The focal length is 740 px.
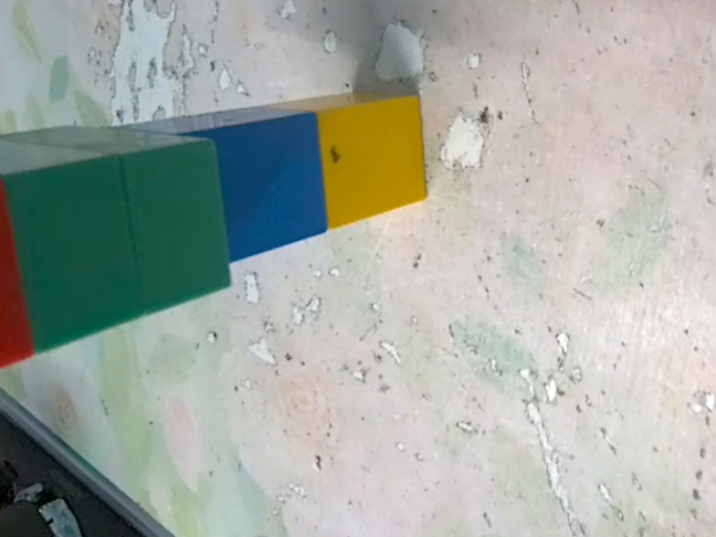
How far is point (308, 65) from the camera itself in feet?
0.898

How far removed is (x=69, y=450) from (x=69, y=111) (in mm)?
188

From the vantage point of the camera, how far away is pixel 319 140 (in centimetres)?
21.9

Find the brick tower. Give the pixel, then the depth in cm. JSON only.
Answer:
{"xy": [1, 251], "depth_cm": 16.3}

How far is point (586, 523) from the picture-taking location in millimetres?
231

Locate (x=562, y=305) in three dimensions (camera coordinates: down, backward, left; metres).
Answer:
(0.011, -0.216, -0.059)

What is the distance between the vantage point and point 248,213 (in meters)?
0.208

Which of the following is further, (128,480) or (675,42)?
(128,480)

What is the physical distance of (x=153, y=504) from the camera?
44.5 cm

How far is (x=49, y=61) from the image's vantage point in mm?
415

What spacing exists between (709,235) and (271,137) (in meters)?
0.115

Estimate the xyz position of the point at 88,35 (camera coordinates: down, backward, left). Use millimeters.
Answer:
(-99, -380, 113)

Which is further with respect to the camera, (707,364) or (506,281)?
(506,281)

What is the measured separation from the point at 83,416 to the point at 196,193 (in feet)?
1.067

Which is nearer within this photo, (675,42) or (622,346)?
(675,42)

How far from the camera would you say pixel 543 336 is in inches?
8.83

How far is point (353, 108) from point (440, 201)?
0.135 feet

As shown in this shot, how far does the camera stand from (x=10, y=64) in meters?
0.446
